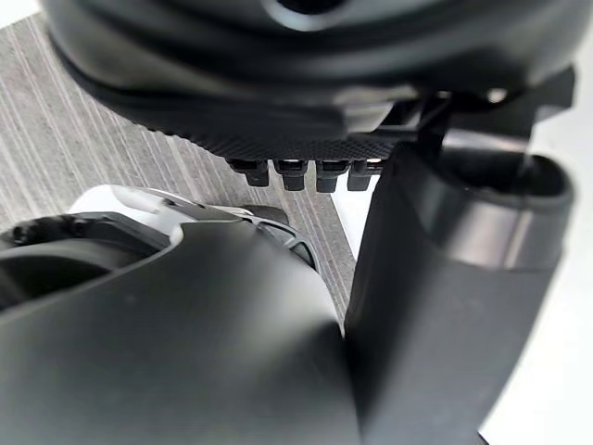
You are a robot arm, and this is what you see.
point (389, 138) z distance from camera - 7 cm
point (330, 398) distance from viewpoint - 6 cm
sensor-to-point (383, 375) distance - 6 cm
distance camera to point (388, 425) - 6 cm
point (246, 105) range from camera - 5 cm
